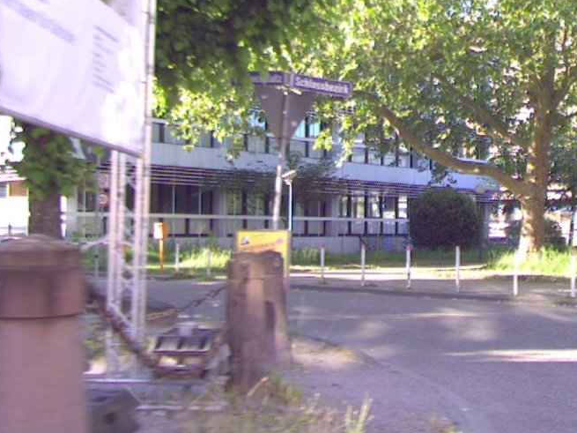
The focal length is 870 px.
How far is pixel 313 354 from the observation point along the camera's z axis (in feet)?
31.6

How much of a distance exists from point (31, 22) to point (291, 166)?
29.2 metres

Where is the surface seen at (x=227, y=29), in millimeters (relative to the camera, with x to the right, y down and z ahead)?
(-625, -1943, 9605)

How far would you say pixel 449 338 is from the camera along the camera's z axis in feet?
36.2

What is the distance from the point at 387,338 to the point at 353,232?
3461 centimetres

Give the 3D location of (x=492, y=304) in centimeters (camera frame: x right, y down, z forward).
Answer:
(374, 155, 1558)

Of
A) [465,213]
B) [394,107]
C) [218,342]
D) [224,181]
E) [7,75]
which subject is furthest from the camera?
[465,213]

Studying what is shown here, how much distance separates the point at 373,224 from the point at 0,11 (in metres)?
43.3

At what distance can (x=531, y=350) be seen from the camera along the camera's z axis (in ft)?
32.4

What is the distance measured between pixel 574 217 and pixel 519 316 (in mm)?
54313

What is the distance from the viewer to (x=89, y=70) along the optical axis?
5.42 metres

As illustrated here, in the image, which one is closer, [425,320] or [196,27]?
[196,27]

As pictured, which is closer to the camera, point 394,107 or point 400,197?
point 394,107

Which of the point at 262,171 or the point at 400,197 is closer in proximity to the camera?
the point at 262,171

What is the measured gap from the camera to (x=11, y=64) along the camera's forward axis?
4367 millimetres

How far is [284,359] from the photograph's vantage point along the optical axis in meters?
8.80

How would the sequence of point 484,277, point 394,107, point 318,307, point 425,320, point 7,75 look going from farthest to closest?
1. point 394,107
2. point 484,277
3. point 318,307
4. point 425,320
5. point 7,75

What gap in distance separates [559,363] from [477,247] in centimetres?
3123

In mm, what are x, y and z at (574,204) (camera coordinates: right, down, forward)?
(21848, -904, 64730)

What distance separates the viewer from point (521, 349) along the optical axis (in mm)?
9918

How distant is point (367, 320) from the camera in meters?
13.1

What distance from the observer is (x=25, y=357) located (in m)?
6.18

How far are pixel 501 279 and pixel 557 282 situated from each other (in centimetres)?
178
